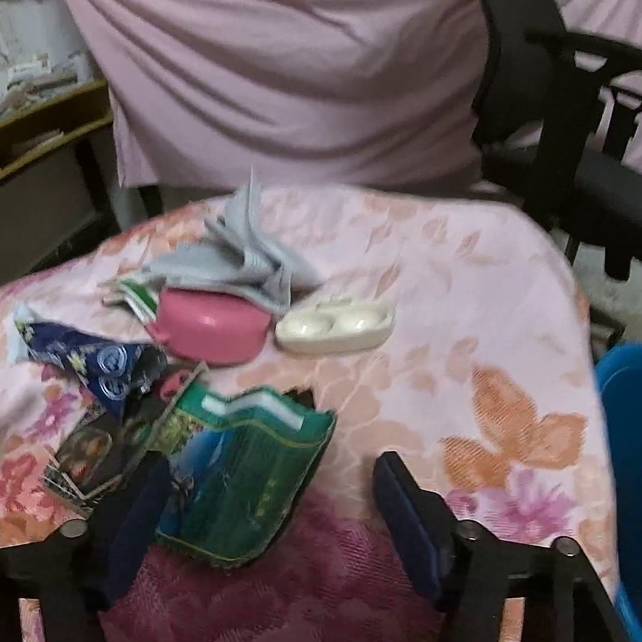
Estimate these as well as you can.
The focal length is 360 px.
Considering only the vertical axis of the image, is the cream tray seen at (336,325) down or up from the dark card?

up

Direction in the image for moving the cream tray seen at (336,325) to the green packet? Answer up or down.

down

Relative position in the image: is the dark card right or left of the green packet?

left

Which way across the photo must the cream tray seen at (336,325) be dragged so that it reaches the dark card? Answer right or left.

left

